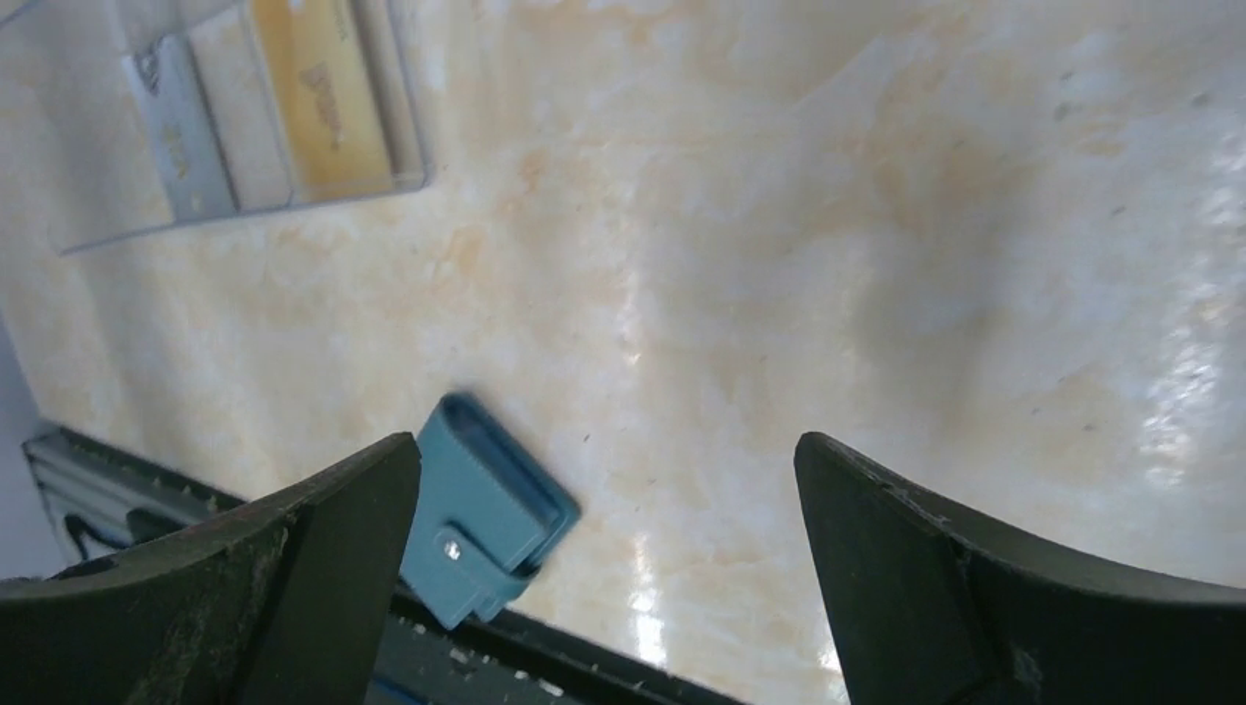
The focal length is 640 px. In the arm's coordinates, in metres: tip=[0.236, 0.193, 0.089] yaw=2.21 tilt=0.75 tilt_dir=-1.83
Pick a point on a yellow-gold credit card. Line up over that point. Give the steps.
Yellow-gold credit card: at (309, 109)
Going straight down, the gripper lands at: (727, 358)
Offset right in the image ≈ -0.195 m
Offset up in the image ≈ 0.084 m
Image right, in the arm's axes = (cos(yaw), sin(yaw)) = (cos(2.21), sin(2.21)) = (-0.597, 0.803)
Image up, in the arm's axes = (-sin(yaw), cos(yaw)) = (-0.803, -0.597)
Move = offset right × image right + offset up × image up = -0.195 × (-0.597, 0.803) + 0.084 × (-0.803, -0.597) = (0.049, -0.207) m
New position = tip + move = (0.236, 0.193) + (0.049, -0.207) = (0.285, -0.014) m
Length of the move = √(0.049² + (-0.207)²) = 0.213 m
Lined up to begin with (within 0.02 m)? 0.213 ≥ 0.02, so no
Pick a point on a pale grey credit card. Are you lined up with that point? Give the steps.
Pale grey credit card: at (162, 74)
Going straight down, the gripper lands at: (727, 358)
Offset right in the image ≈ -0.306 m
Offset up in the image ≈ 0.104 m
Image right, in the arm's axes = (cos(yaw), sin(yaw)) = (cos(2.21), sin(2.21)) = (-0.597, 0.803)
Image up, in the arm's axes = (-sin(yaw), cos(yaw)) = (-0.803, -0.597)
Move = offset right × image right + offset up × image up = -0.306 × (-0.597, 0.803) + 0.104 × (-0.803, -0.597) = (0.099, -0.308) m
New position = tip + move = (0.236, 0.193) + (0.099, -0.308) = (0.335, -0.115) m
Length of the move = √(0.099² + (-0.308)²) = 0.324 m
Lined up (within 0.02 m)? 0.324 ≥ 0.02, so no
